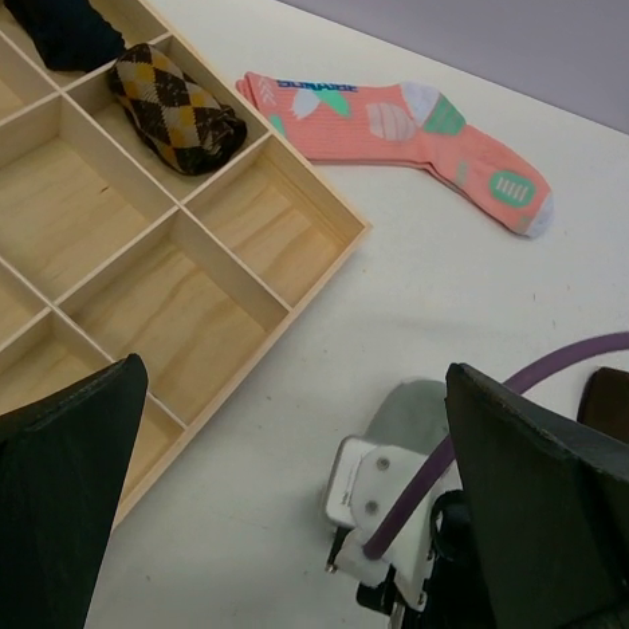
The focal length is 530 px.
Which way does the grey sock at column 417, row 408 slide in the picture if it's pulled away from the rolled argyle sock at column 176, row 109, left or right?
Answer: right
Moving from the rolled argyle sock at column 176, row 109 to the dark rolled sock at column 62, row 23, does the horizontal pixel coordinate increase?
Answer: no
If the grey sock at column 417, row 408 and the dark rolled sock at column 62, row 23 traded places in a tray, with the dark rolled sock at column 62, row 23 moving to where the grey sock at column 417, row 408 is, which way in the image would the dark rolled sock at column 62, row 23 move, left or right?
Answer: right
